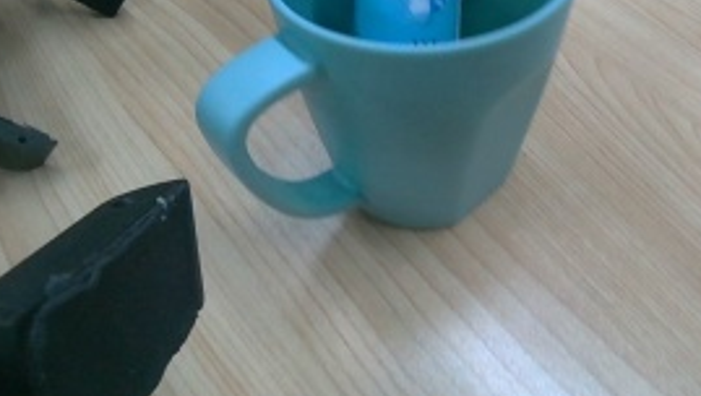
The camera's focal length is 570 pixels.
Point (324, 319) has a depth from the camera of 20 centimeters.
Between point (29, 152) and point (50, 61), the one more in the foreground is point (29, 152).
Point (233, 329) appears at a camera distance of 20 centimeters.
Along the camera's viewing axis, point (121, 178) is 24 centimeters out.
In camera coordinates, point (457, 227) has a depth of 21 centimeters.
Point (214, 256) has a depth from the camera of 22 centimeters.
